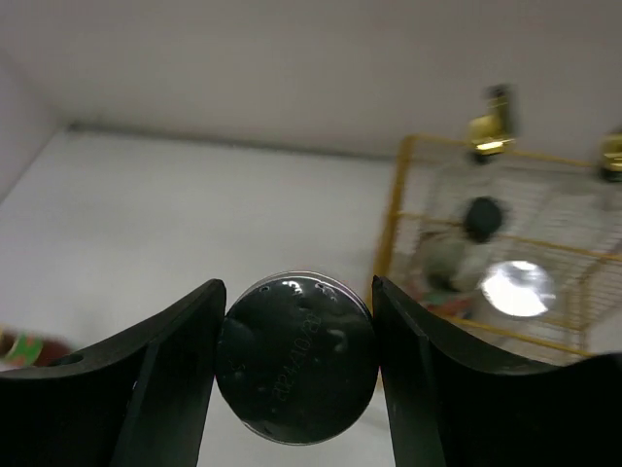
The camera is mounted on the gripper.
sensor-to-spot at pixel (26, 357) distance: 0.417 metres
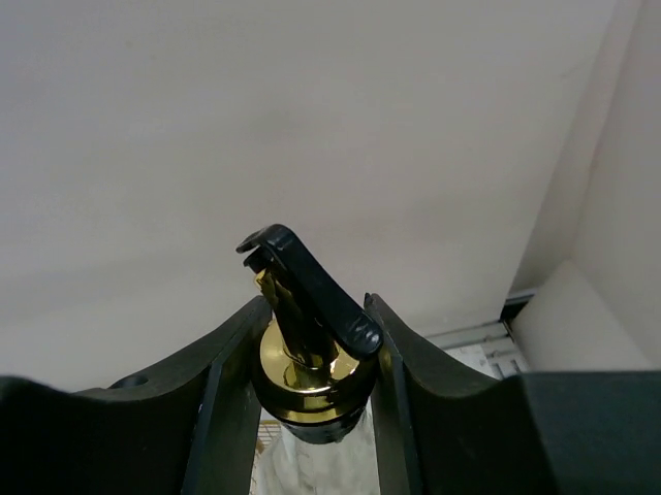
sensor-to-spot at pixel (628, 67) distance: 0.392 metres
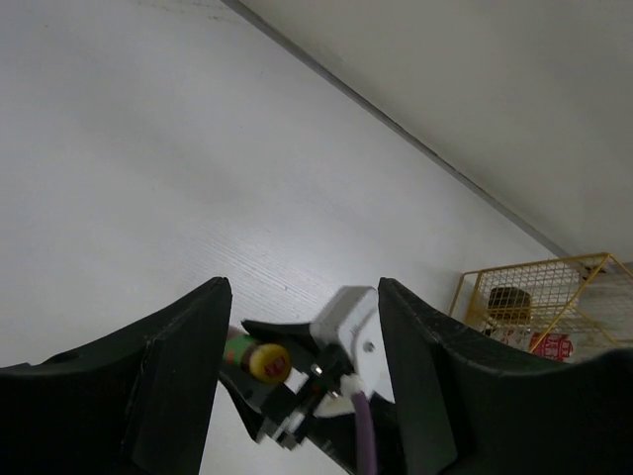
sensor-to-spot at pixel (225, 376) distance: 0.304 metres
